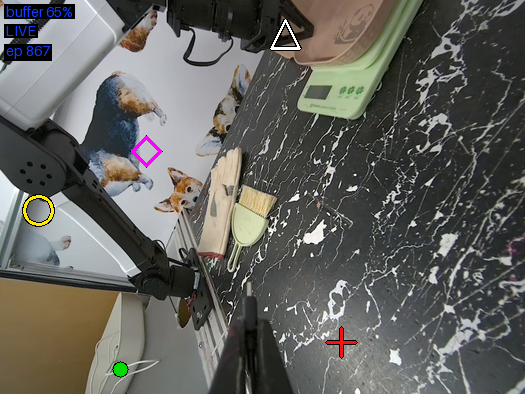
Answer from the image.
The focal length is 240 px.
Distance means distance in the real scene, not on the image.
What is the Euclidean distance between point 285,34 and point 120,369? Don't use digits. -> eighty-six centimetres
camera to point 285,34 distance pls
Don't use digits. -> thirty-five centimetres
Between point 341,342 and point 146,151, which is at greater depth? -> point 146,151
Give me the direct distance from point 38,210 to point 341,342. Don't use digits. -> eighty centimetres
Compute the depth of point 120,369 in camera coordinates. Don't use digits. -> sixty-five centimetres
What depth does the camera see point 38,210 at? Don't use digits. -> sixty-three centimetres
